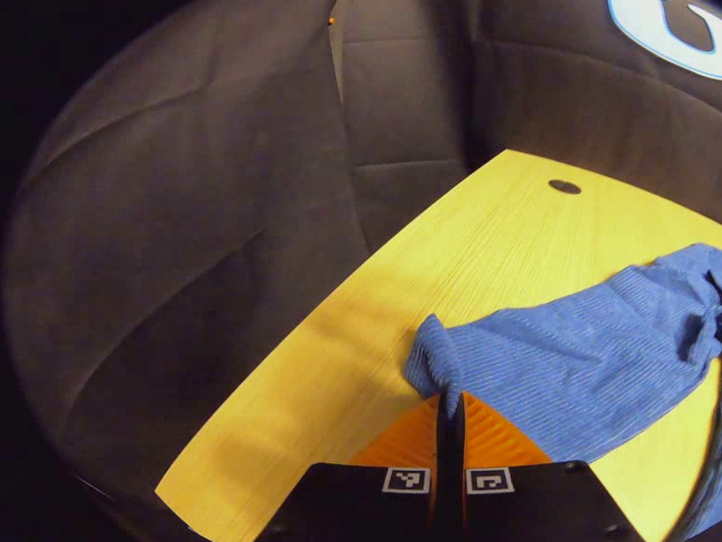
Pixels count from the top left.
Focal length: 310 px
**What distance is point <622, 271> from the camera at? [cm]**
20.4 centimetres.

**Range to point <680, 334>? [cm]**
13.5 centimetres.

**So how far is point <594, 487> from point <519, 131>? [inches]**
24.2 inches.

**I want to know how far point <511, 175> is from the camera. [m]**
0.414 metres.

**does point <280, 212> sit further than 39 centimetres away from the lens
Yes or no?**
Yes.

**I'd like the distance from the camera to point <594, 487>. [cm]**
4.0 centimetres.

